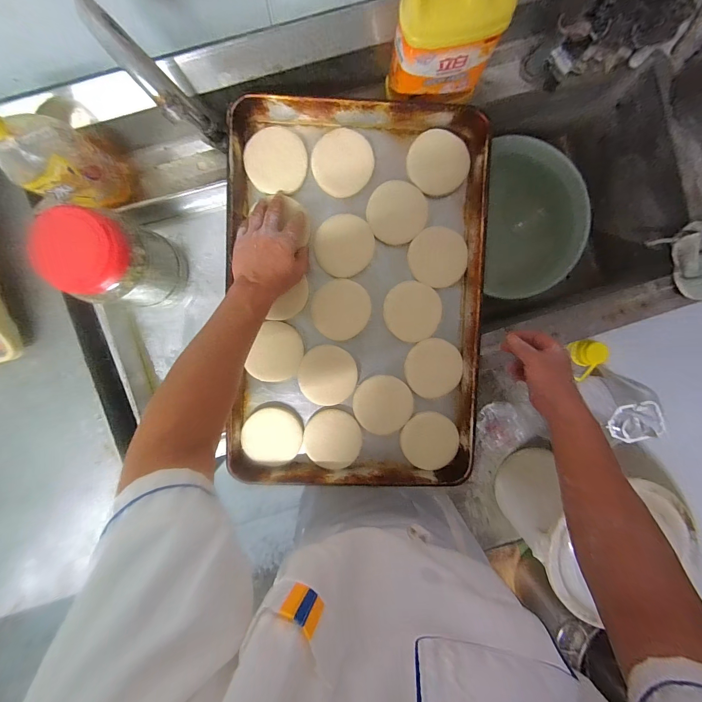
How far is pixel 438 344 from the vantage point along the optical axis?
22.11 inches

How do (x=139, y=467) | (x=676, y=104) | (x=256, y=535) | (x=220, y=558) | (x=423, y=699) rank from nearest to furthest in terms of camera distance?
(x=423, y=699)
(x=220, y=558)
(x=139, y=467)
(x=676, y=104)
(x=256, y=535)

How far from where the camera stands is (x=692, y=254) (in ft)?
2.070

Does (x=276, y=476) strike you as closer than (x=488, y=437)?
Yes

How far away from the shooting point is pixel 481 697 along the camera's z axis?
0.547 ft

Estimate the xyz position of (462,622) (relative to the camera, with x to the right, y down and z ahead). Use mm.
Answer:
(93, 227, 270)

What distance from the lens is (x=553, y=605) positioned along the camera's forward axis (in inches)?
56.64

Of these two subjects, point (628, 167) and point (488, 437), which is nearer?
point (628, 167)

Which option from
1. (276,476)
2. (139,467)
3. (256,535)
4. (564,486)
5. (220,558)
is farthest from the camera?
(256,535)

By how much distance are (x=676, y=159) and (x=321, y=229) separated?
72.2 cm

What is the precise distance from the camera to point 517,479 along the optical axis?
4.577 ft

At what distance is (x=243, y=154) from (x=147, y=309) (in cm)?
31.0

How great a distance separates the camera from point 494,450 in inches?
57.81

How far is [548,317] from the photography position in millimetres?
639

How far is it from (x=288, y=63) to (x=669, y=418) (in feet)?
4.900

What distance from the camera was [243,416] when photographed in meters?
0.555

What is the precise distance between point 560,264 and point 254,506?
4.860 feet

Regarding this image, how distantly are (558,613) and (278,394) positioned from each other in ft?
5.539

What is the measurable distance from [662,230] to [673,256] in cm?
6.7

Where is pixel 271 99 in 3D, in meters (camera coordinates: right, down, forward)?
(-0.122, -0.386, 0.495)

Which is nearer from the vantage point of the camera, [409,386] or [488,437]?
[409,386]

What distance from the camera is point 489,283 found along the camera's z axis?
35.94 inches

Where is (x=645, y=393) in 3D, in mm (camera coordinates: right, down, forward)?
(1038, 149, 1137)
